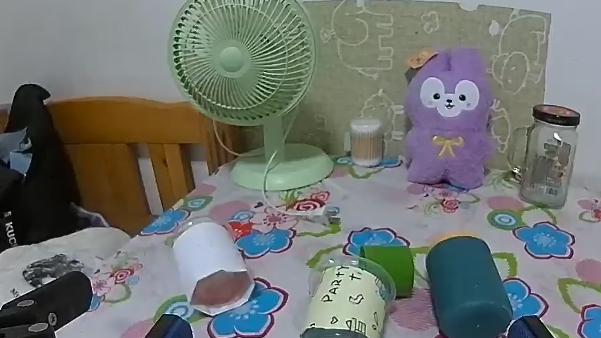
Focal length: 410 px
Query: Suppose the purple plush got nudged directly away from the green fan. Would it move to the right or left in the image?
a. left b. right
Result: b
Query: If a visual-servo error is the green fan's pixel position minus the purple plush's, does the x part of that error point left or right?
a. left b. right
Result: a
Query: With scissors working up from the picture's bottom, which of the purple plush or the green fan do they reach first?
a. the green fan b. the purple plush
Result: b
